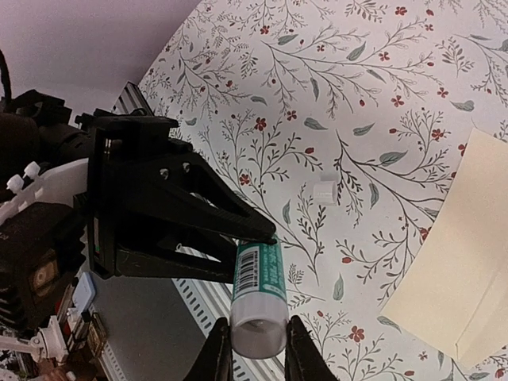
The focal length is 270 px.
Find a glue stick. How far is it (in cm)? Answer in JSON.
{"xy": [259, 313], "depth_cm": 8.4}
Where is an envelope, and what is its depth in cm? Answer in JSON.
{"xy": [450, 299], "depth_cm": 20.6}
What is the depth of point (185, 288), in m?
0.393
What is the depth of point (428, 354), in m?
0.208
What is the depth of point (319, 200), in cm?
30.0
